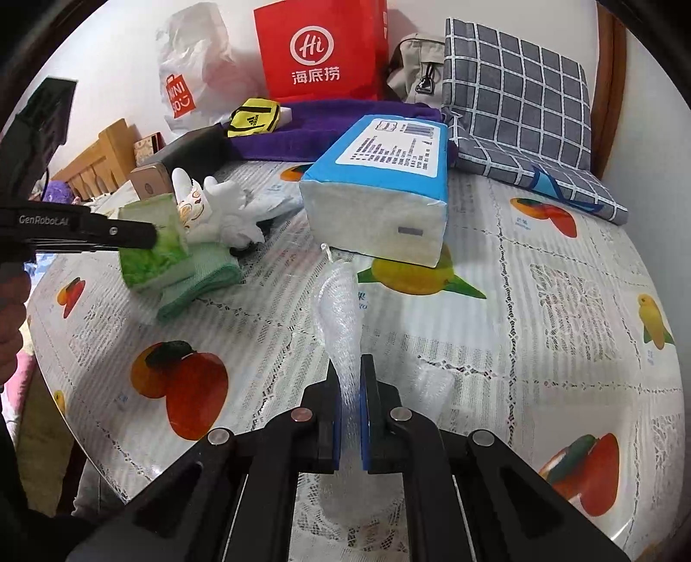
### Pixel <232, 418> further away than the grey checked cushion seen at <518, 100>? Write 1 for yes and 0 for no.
0

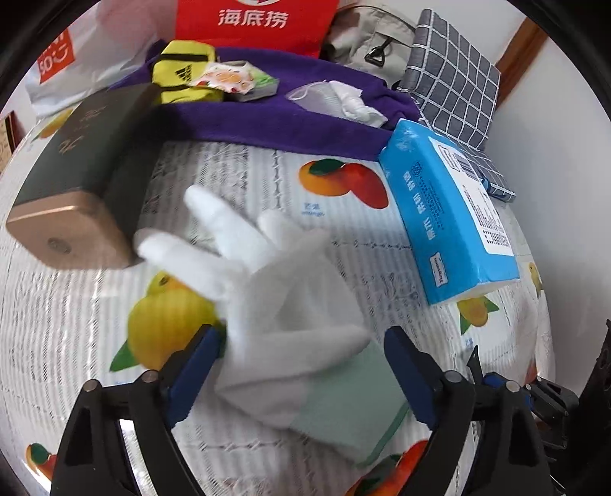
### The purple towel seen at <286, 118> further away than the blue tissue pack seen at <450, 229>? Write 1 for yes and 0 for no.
1

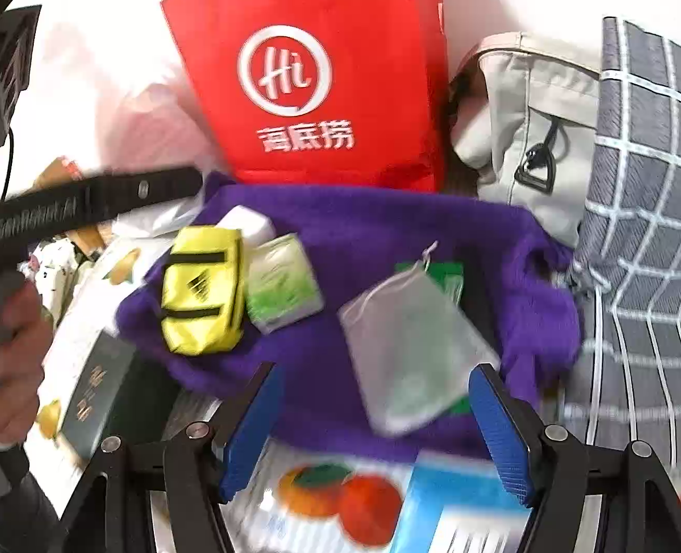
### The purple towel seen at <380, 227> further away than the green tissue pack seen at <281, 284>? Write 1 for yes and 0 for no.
1

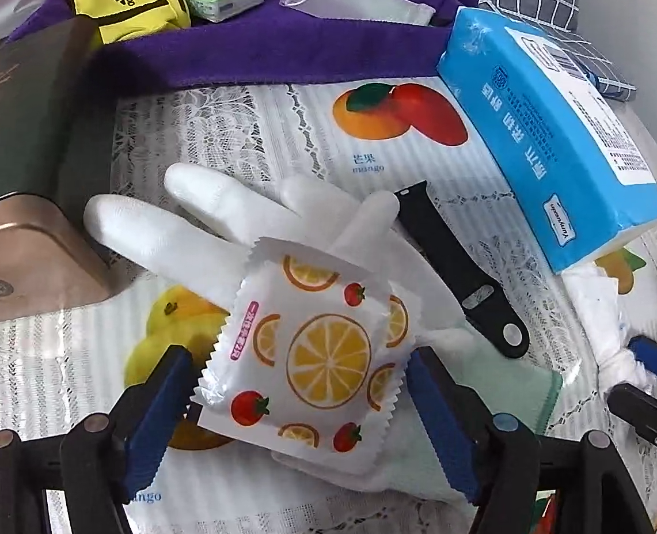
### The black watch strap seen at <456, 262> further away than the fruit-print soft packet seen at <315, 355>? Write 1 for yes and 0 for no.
1

